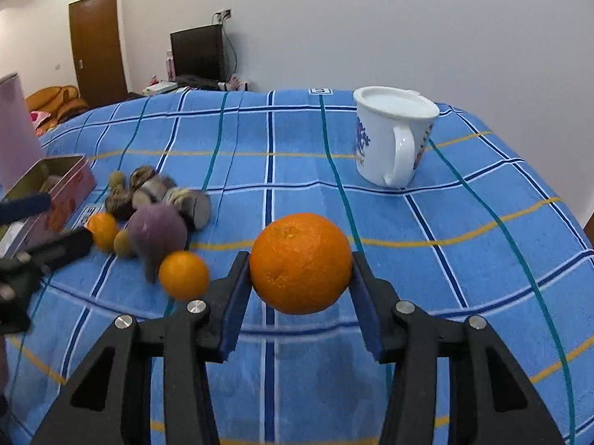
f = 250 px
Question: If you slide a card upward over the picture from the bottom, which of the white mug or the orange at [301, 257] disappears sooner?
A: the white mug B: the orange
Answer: B

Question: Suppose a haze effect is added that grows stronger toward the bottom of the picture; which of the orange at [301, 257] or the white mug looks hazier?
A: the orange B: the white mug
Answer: A

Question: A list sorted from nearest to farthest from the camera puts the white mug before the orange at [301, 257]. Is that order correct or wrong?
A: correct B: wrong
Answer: B

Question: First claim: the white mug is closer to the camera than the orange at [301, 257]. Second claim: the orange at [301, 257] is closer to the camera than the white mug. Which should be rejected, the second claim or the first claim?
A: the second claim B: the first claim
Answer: B

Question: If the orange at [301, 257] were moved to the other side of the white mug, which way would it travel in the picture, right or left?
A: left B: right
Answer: B

